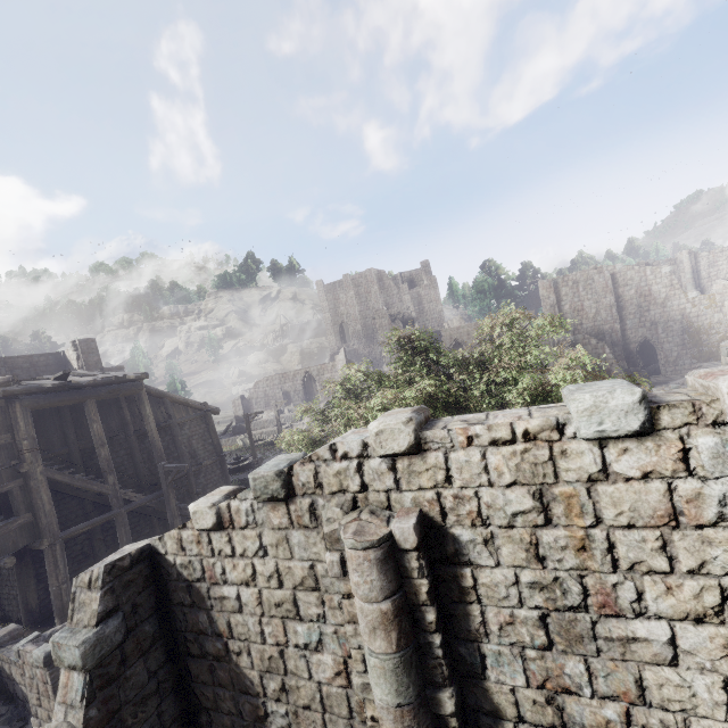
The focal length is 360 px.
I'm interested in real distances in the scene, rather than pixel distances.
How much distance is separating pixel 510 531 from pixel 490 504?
353 mm

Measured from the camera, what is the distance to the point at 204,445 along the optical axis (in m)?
21.9

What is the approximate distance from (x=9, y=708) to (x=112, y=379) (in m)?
10.5

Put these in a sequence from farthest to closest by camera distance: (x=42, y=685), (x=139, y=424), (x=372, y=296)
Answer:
(x=372, y=296) > (x=139, y=424) > (x=42, y=685)

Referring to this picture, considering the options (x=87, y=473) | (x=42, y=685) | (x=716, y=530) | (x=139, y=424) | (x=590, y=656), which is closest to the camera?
(x=716, y=530)

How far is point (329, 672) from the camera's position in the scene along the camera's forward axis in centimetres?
535

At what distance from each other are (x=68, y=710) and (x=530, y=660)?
6.72 m

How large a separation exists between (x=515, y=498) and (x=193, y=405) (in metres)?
21.3

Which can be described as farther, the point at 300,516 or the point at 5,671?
the point at 5,671

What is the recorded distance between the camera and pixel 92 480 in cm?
1489

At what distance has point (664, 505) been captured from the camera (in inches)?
138

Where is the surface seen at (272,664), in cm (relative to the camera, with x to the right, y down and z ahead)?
(-146, 478, 579)

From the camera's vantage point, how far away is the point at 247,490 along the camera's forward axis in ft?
18.4

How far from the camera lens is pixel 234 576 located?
5.91 meters

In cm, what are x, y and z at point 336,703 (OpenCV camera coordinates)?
(-41, 500, 536)

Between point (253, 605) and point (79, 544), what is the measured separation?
47.7ft

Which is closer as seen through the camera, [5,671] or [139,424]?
[5,671]

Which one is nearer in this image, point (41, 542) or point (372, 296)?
point (41, 542)

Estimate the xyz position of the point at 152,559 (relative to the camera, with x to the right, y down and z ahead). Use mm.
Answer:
(-3863, 3572, 6664)

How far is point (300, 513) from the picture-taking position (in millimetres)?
5262

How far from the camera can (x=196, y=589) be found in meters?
6.32

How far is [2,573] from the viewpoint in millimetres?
14289

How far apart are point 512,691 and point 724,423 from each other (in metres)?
3.77
